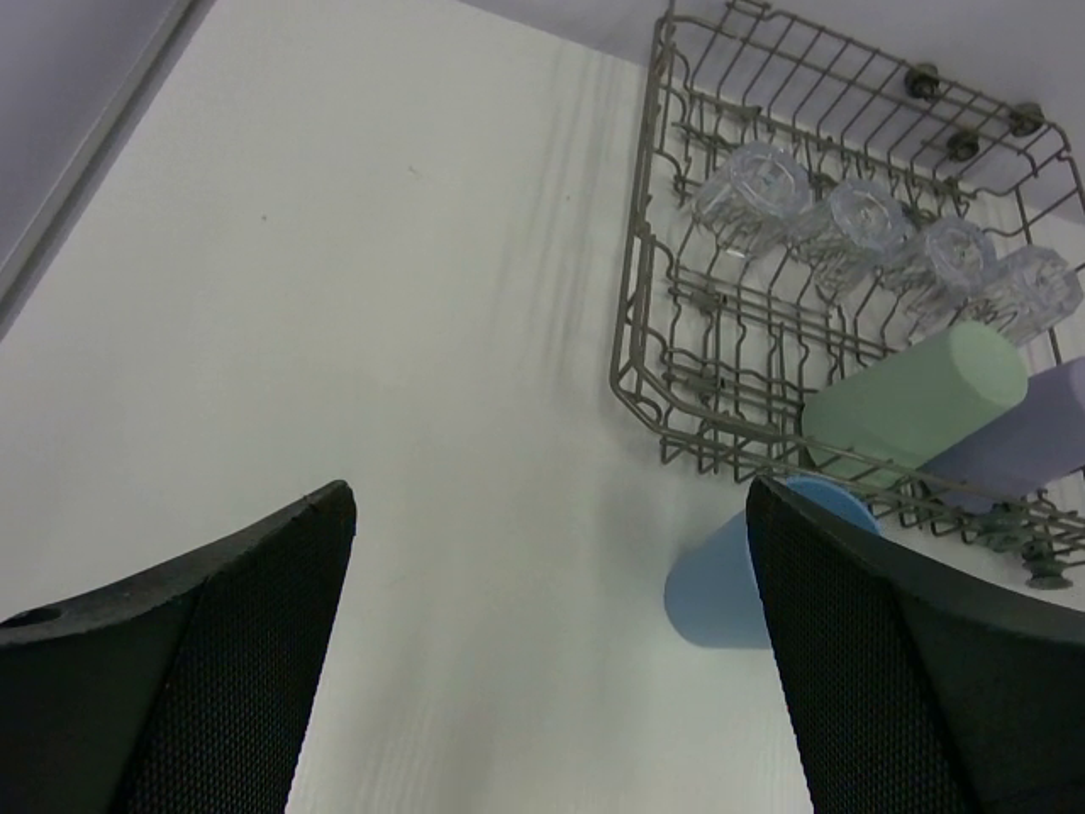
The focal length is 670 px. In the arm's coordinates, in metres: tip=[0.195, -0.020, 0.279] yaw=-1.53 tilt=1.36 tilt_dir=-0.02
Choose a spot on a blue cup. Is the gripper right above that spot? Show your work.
Blue cup: at (709, 594)
Spot straight below the gripper: (418, 648)
Gap right in the image ≈ 0.151 m
Gap up in the image ≈ 0.024 m
Image right, in the arm's axes = (cos(yaw), sin(yaw)) = (cos(-1.53), sin(-1.53)) = (0.041, -0.999)
Image up, in the arm's axes = (-sin(yaw), cos(yaw)) = (0.999, 0.041)
Move = gap right * image right + gap up * image up = 0.151 * (0.041, -0.999) + 0.024 * (0.999, 0.041) = (0.030, -0.150) m
Target = tip + move = (0.195, -0.020) + (0.030, -0.150) = (0.225, -0.170) m
Length of the move = sqrt(0.030^2 + (-0.150)^2) = 0.153 m
Lined up (within 0.02 m)? 0.153 >= 0.02, so no
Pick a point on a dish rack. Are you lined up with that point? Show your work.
Dish rack: at (724, 340)
Spot straight below the gripper: (418, 648)
Gap right in the image ≈ 0.223 m
Gap up in the image ≈ 0.241 m
Image right, in the arm's axes = (cos(yaw), sin(yaw)) = (cos(-1.53), sin(-1.53)) = (0.041, -0.999)
Image up, in the arm's axes = (-sin(yaw), cos(yaw)) = (0.999, 0.041)
Move = gap right * image right + gap up * image up = 0.223 * (0.041, -0.999) + 0.241 * (0.999, 0.041) = (0.250, -0.213) m
Target = tip + move = (0.195, -0.020) + (0.250, -0.213) = (0.445, -0.233) m
Length of the move = sqrt(0.250^2 + (-0.213)^2) = 0.328 m
Lined up (within 0.02 m)? 0.328 >= 0.02, so no
